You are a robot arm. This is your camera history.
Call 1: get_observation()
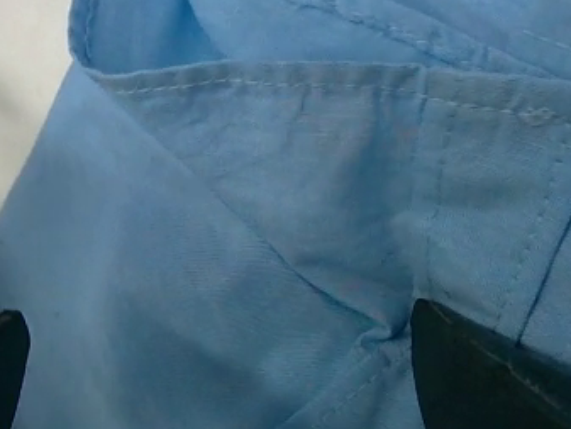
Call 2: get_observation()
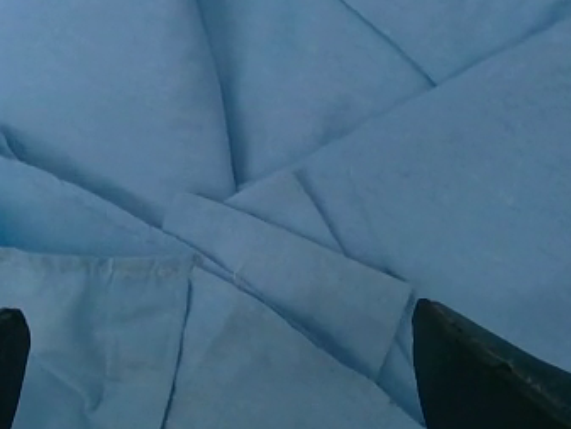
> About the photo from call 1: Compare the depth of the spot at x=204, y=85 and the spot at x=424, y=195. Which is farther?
The spot at x=204, y=85.
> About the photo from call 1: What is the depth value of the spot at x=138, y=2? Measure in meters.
0.181 meters.
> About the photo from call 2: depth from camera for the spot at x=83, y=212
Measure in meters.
0.278 meters.
